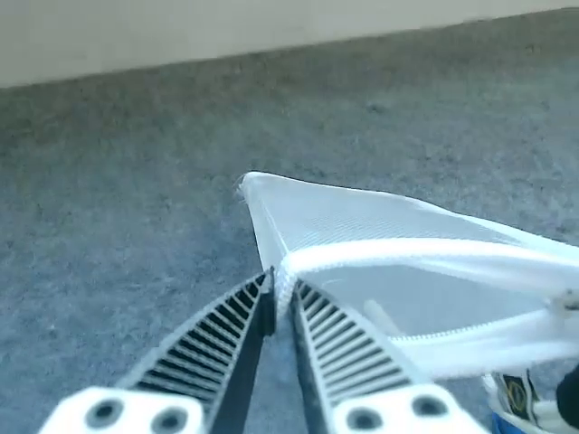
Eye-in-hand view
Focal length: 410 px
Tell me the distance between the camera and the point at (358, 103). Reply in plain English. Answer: Along the camera's viewing axis, the point at (358, 103) is 402 mm out.
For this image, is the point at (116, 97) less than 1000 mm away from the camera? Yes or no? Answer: Yes.
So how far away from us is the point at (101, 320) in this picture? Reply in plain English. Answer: The scene depth at the point at (101, 320) is 304 mm.
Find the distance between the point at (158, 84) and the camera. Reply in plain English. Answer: From the lens, the point at (158, 84) is about 465 mm away.
